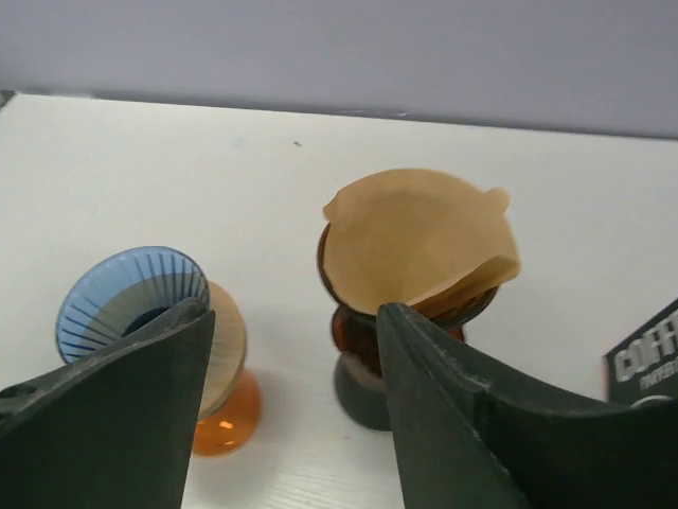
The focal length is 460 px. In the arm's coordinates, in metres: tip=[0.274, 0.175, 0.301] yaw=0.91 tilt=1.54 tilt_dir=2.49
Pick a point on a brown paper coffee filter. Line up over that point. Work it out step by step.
Brown paper coffee filter: pixel (421, 244)
Spot straight below the gripper: (328, 490)
Offset right in the picture ≈ 0.062 m
Offset up in the picture ≈ 0.083 m
Picture right, in the arm's axes = (cos(yaw), sin(yaw)) = (cos(0.91), sin(0.91)) = (0.614, 0.790)
Picture up, in the arm's axes = (-sin(yaw), cos(yaw)) = (-0.790, 0.614)
Move = offset right · picture right + offset up · picture up = 0.062 · (0.614, 0.790) + 0.083 · (-0.790, 0.614) = (-0.028, 0.100) m
Goal = tip + move = (0.274, 0.175) + (-0.028, 0.100) = (0.246, 0.275) m
Distance to move = √((-0.028)² + 0.100²) = 0.104 m
Lined up already (within 0.02 m)? 0.104 ≥ 0.02, so no
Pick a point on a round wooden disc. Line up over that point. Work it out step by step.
Round wooden disc: pixel (230, 334)
Spot straight below the gripper: (328, 490)
Offset right in the picture ≈ -0.058 m
Offset up in the picture ≈ 0.070 m
Picture right, in the arm's axes = (cos(yaw), sin(yaw)) = (cos(0.91), sin(0.91)) = (0.614, 0.790)
Picture up, in the arm's axes = (-sin(yaw), cos(yaw)) = (-0.790, 0.614)
Move = offset right · picture right + offset up · picture up = -0.058 · (0.614, 0.790) + 0.070 · (-0.790, 0.614) = (-0.091, -0.003) m
Goal = tip + move = (0.274, 0.175) + (-0.091, -0.003) = (0.183, 0.172) m
Distance to move = √((-0.091)² + (-0.003)²) = 0.091 m
Lined up already (within 0.02 m)? 0.091 ≥ 0.02, so no
